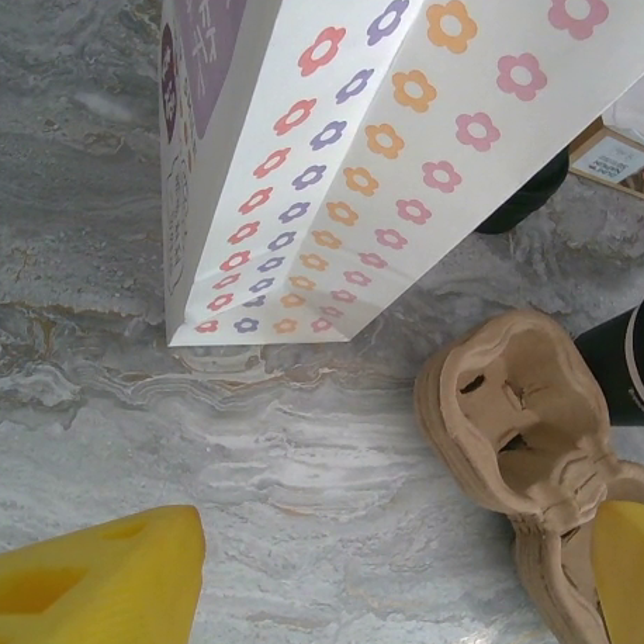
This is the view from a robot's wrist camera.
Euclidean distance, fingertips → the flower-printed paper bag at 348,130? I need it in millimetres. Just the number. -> 136
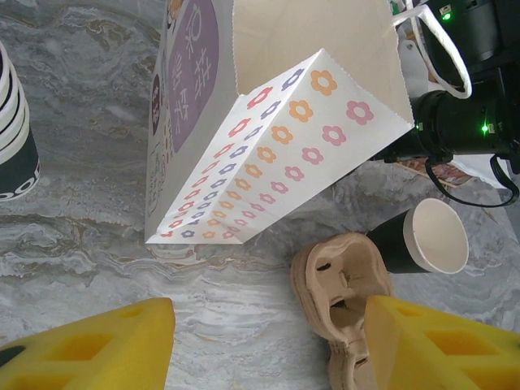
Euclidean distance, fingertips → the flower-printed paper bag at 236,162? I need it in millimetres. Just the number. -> 145
